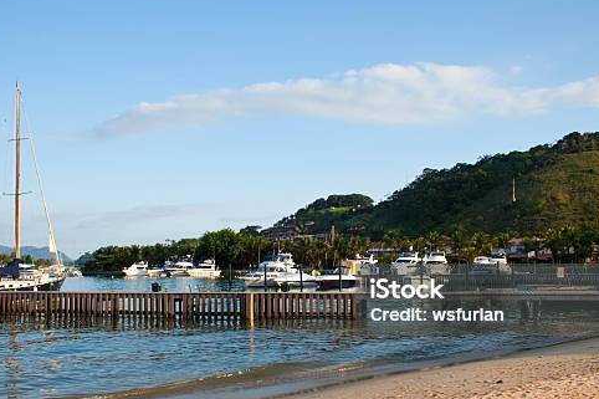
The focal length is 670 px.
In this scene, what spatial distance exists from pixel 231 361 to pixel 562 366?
10.1 m

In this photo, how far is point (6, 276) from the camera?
166ft

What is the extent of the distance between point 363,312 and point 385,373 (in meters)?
17.2

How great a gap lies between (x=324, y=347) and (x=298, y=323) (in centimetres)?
841

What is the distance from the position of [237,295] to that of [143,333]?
645 centimetres

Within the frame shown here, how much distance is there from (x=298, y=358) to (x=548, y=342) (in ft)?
32.2

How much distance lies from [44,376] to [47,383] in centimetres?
139

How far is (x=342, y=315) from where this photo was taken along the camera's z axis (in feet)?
116

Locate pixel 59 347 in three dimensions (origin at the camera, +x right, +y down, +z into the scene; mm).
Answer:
(-9341, 5747, 25924)

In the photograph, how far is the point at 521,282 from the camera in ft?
143

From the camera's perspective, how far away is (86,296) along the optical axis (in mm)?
38536

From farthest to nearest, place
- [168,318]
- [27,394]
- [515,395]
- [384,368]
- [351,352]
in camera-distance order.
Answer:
1. [168,318]
2. [351,352]
3. [384,368]
4. [27,394]
5. [515,395]

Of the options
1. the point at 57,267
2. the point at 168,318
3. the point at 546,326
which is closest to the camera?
the point at 546,326

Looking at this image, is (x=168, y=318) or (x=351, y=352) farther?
(x=168, y=318)

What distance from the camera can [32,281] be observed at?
51.5 meters

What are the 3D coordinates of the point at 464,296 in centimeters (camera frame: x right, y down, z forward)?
(963, 568, 3956)

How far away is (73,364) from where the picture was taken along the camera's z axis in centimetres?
2146

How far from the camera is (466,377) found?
1656 cm

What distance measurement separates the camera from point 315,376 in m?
18.6

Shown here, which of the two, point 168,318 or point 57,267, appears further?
point 57,267

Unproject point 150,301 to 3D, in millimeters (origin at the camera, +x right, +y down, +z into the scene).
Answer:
(-8279, 5685, 37357)

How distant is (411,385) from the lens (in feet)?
51.3

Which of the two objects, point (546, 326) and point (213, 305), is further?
point (213, 305)
